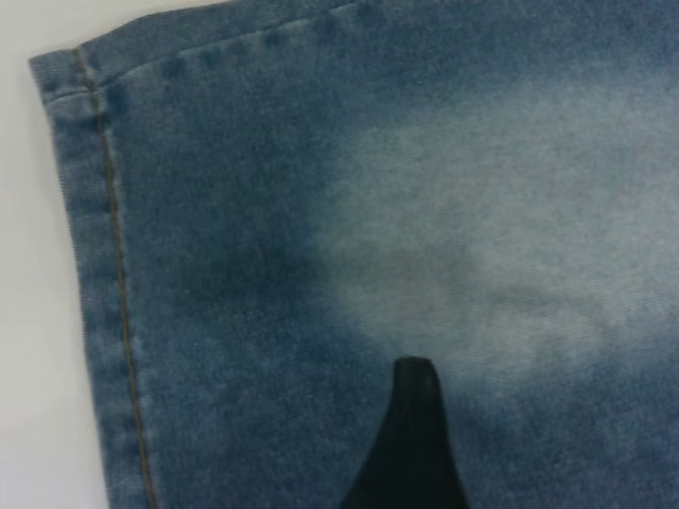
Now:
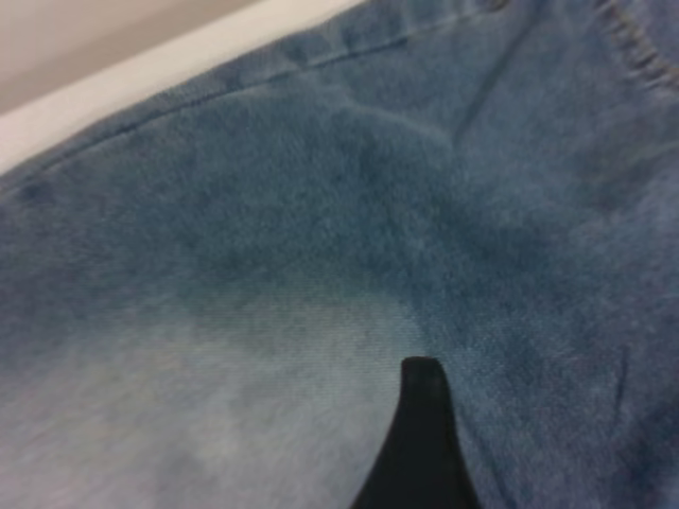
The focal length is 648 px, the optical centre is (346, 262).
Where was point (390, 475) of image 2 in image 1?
on the gripper
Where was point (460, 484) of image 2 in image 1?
on the gripper
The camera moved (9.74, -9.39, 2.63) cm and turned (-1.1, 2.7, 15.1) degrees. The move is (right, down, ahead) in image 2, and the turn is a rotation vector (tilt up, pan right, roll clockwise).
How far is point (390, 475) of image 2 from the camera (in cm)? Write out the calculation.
Same point in image 1: it moves with the camera, so can't triangulate
Depth by eye ~ 8.6 cm
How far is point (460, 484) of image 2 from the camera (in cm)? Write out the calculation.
Same point in image 1: it moves with the camera, so can't triangulate
Depth by eye ~ 8.4 cm
